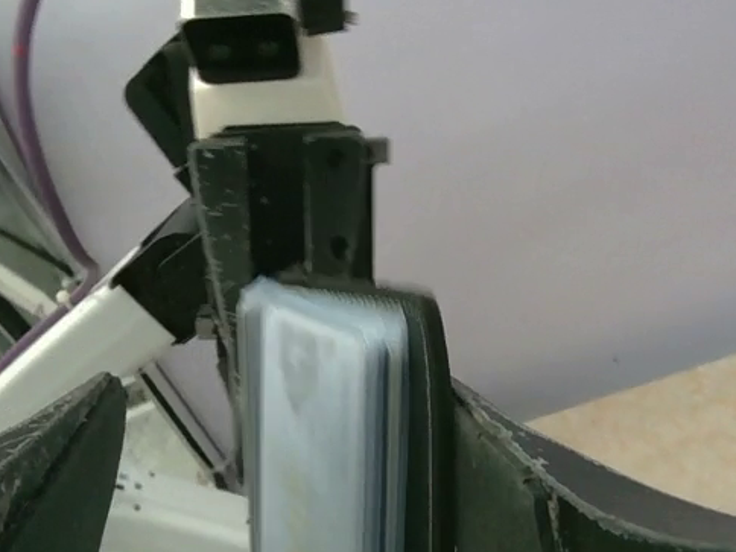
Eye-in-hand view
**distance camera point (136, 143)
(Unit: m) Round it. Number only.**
0.67

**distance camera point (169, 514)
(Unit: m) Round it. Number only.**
0.46

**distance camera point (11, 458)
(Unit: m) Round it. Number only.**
0.09

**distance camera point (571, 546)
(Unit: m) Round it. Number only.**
0.07

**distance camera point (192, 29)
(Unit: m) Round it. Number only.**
0.22

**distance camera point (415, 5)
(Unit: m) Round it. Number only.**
0.61

